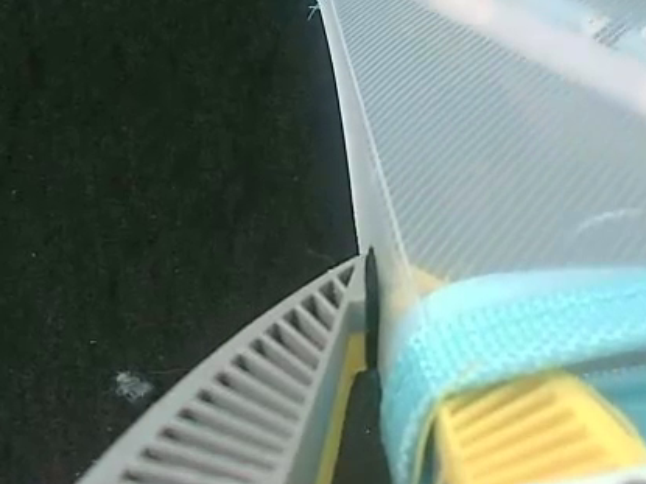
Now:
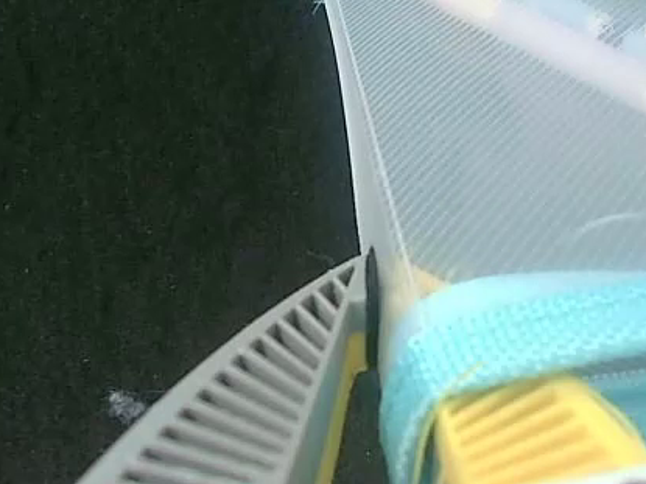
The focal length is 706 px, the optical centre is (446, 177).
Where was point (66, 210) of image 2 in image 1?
[71, 195]
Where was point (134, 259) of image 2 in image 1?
[138, 243]
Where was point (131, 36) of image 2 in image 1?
[132, 23]
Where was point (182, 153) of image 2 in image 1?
[184, 139]
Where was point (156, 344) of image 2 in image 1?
[161, 326]
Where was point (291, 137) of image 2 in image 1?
[291, 123]
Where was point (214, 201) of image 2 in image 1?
[216, 186]
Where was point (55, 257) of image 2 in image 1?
[61, 241]
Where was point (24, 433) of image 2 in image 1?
[33, 412]
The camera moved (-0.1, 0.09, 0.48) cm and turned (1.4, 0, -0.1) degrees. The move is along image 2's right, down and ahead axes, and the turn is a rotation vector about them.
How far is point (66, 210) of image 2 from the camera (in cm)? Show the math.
Same point in image 1: (71, 195)
Lens distortion: small
Without the rotation = (71, 195) rotated by (-1.4, 0, 0.1) degrees = (71, 212)
Shift in x = 71 - 66 = 5 px, too small to triangulate
Estimated depth: about 25.9 cm
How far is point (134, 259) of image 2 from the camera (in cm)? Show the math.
Same point in image 1: (138, 243)
Lens distortion: small
Without the rotation = (138, 243) rotated by (-1.4, 0, 0.1) degrees = (137, 260)
Shift in x = 137 - 134 = 3 px, too small to triangulate
Estimated depth: about 25.4 cm
